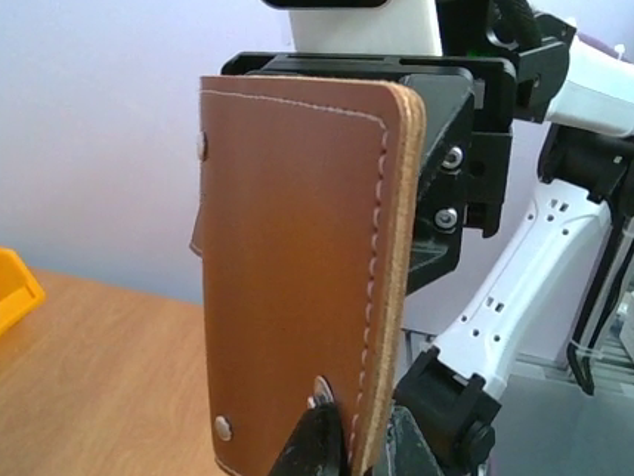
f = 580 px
The estimated depth of the surface at column 120, row 426 from the camera is 572 millimetres.
From the lens, the surface at column 481, row 25 is about 268 millimetres away.
The distance of the surface at column 481, row 25 from the surface at column 486, row 206 is about 110 millimetres.
